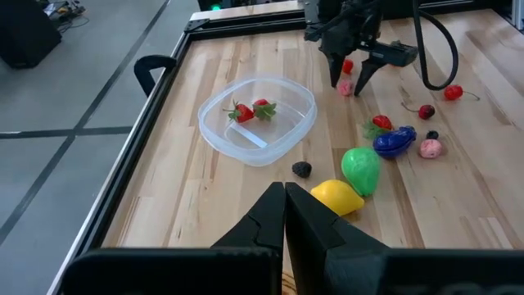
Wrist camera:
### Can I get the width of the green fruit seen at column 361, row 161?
around 45 millimetres

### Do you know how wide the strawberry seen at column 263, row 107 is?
around 37 millimetres

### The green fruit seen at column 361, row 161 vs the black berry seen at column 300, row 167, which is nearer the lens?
the green fruit

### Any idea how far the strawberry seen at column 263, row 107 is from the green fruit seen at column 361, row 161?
around 209 millimetres

